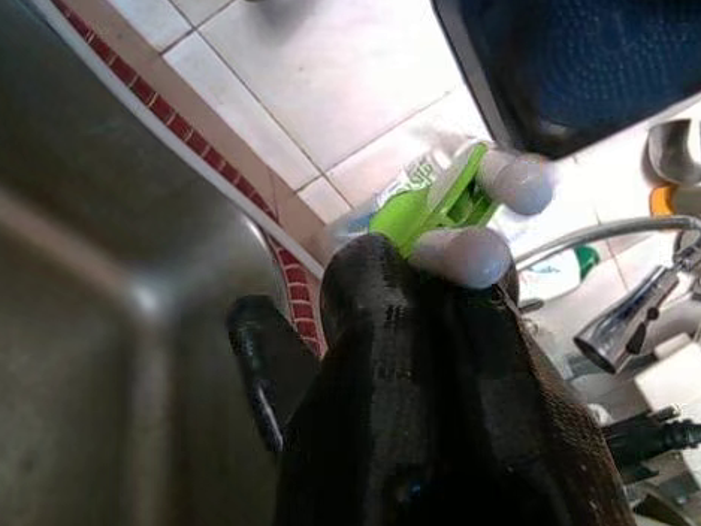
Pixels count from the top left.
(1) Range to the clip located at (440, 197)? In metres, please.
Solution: About 0.093 m
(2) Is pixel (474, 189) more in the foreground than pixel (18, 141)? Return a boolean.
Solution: True
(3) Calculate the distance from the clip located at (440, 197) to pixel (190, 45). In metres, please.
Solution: About 0.455 m
